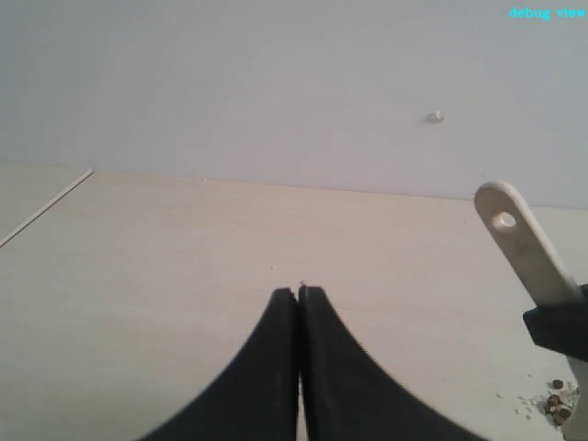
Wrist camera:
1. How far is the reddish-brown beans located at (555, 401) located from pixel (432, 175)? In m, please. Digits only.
0.370
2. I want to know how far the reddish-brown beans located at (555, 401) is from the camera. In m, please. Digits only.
0.363
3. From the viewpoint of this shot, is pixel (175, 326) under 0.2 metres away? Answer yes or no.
No.
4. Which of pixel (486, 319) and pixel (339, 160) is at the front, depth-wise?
pixel (486, 319)
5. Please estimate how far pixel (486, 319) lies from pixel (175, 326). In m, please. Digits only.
0.301
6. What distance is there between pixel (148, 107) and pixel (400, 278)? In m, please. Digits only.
0.426
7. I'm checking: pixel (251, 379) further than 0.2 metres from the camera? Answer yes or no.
No.
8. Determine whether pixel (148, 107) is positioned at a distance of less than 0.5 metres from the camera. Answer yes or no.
No.
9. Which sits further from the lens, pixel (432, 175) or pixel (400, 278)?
pixel (432, 175)
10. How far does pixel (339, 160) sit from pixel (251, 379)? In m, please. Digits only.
0.613
